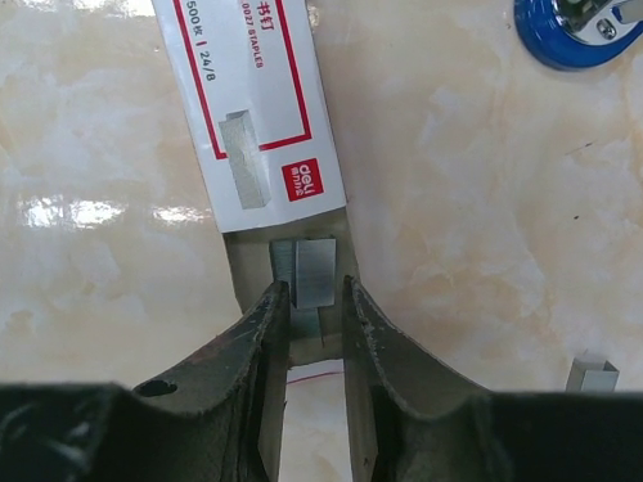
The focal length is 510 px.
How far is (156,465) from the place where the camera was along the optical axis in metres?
0.043

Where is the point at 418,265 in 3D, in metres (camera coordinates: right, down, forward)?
(0.031, 0.008, 0.163)

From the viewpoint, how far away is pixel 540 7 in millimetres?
134

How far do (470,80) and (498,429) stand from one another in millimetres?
131

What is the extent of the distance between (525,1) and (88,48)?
4.83 inches

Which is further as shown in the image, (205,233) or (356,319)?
(205,233)

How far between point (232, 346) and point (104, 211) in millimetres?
80

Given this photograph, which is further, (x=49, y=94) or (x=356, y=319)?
(x=49, y=94)

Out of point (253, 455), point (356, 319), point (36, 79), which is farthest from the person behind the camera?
point (36, 79)

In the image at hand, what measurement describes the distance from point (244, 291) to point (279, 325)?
0.042m

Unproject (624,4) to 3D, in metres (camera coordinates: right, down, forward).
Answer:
(0.077, -0.060, 0.124)

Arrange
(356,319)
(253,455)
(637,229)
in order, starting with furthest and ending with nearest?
1. (637,229)
2. (356,319)
3. (253,455)

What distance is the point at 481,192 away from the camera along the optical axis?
0.157 meters

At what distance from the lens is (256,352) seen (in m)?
0.093

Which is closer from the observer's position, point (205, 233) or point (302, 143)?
point (302, 143)

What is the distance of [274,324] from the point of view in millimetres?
111

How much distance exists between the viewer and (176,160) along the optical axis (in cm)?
14.9

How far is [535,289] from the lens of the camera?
0.549 feet

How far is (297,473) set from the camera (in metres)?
0.184

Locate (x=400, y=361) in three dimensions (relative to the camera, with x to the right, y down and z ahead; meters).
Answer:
(0.014, 0.021, 0.089)

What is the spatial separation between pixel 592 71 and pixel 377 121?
67 mm

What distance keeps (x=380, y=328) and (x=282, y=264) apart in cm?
5.4

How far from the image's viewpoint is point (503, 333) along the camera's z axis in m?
0.172
